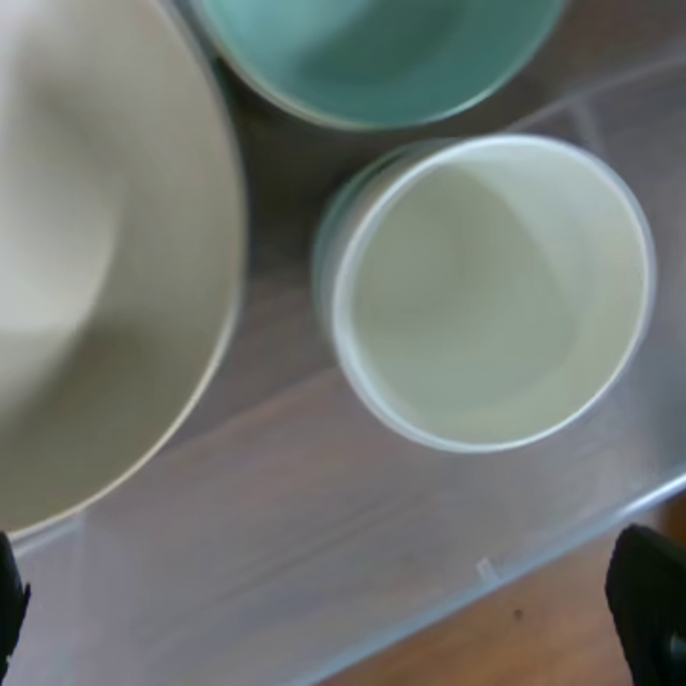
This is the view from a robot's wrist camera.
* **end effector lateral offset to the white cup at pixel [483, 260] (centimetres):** right 5.6
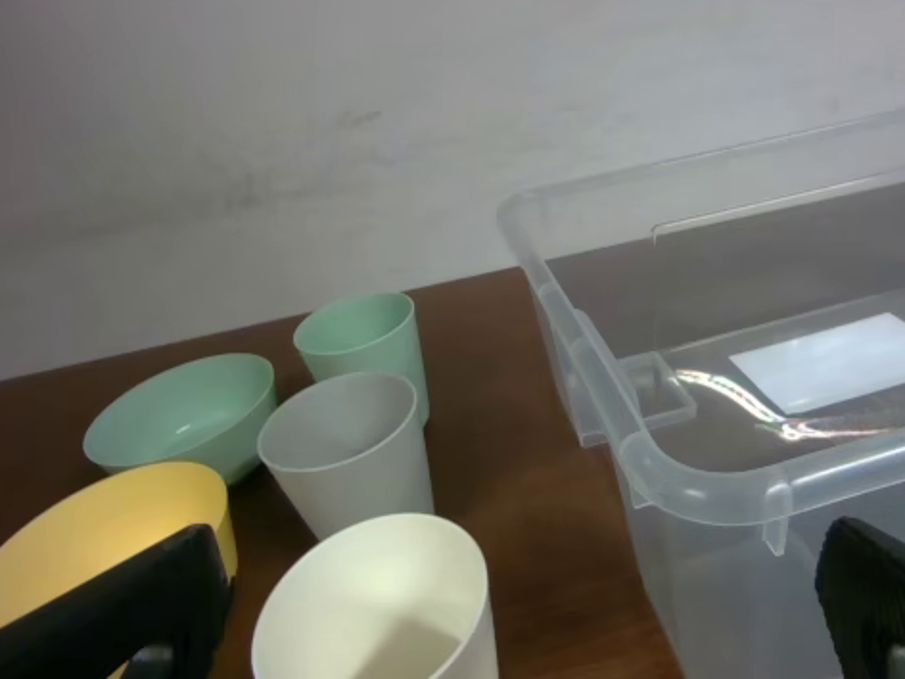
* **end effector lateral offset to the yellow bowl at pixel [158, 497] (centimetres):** left 20.5
